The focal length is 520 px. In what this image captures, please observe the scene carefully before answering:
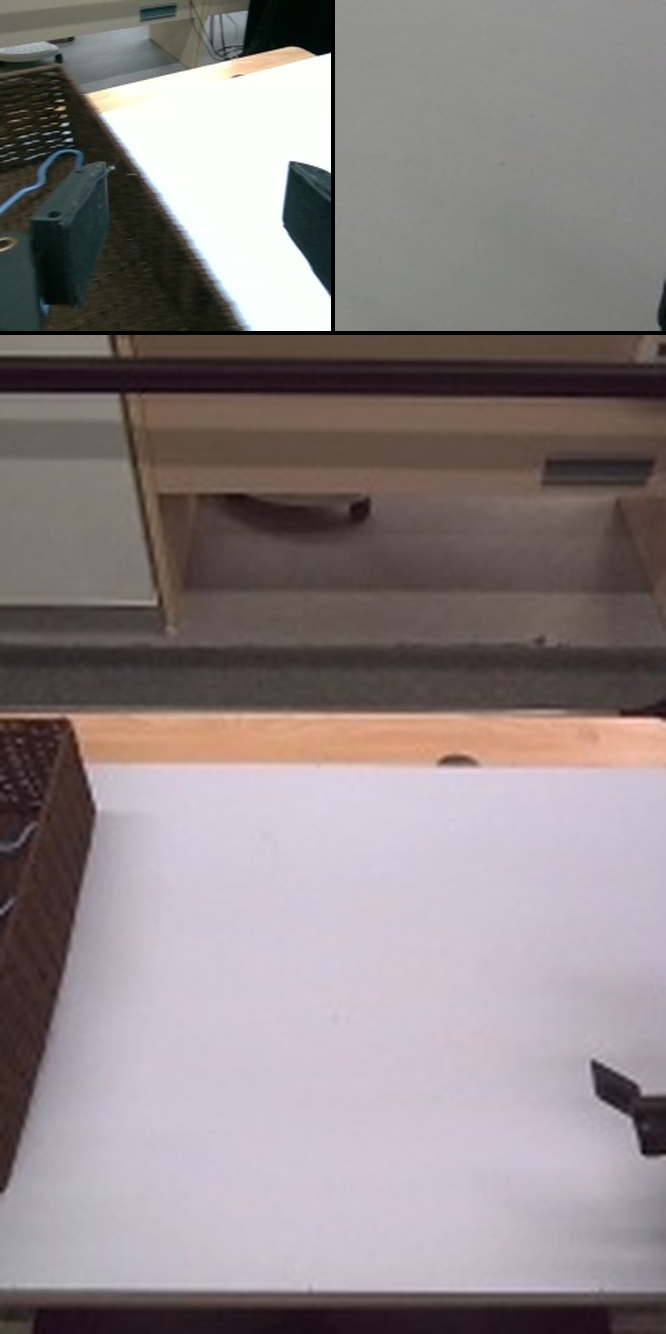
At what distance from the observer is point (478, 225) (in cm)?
23.8

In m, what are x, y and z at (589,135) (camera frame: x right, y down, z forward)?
(0.044, -0.015, 0.292)

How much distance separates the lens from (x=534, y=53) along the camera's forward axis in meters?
0.347

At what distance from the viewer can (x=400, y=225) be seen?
23.2 cm

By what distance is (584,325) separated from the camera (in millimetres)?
208

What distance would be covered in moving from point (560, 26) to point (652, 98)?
89 mm

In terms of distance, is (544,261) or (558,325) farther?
(544,261)

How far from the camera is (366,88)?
1.000 ft

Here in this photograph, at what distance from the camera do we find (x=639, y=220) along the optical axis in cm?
25.1

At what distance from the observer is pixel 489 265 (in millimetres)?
222

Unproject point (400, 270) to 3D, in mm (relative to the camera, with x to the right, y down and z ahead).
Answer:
(-42, 45, 214)

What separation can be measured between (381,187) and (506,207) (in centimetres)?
6.1

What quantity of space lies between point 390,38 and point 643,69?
160mm

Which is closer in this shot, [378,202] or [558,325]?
[558,325]

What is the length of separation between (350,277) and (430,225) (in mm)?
45

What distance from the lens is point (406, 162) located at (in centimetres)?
26.2

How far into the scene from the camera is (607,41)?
1.196 feet

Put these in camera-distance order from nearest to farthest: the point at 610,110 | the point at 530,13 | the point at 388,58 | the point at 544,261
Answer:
the point at 544,261
the point at 610,110
the point at 388,58
the point at 530,13

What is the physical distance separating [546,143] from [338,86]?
12.7cm

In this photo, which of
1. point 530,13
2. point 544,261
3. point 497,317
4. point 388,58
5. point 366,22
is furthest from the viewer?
point 530,13

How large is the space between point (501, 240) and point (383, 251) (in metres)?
0.053

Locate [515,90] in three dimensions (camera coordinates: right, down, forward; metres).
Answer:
(0.007, -0.043, 0.316)

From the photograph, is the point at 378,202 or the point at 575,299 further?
the point at 378,202
